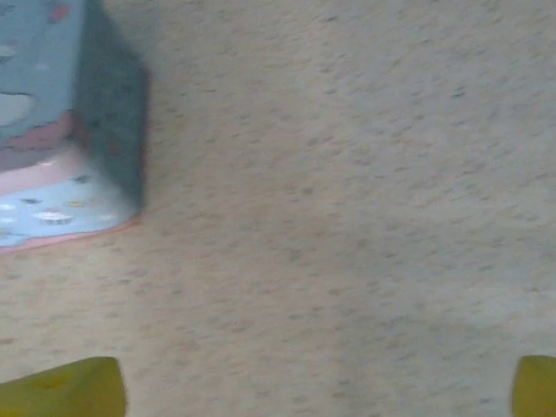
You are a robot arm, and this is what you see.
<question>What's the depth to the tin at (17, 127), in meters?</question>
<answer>~0.226m</answer>
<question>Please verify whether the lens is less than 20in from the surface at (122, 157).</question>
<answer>yep</answer>
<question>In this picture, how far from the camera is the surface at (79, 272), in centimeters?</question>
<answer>~27.4cm</answer>
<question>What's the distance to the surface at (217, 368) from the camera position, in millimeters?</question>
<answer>~231mm</answer>
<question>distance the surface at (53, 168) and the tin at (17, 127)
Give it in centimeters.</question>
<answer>~2.9cm</answer>
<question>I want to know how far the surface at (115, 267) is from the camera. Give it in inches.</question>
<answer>~10.6in</answer>
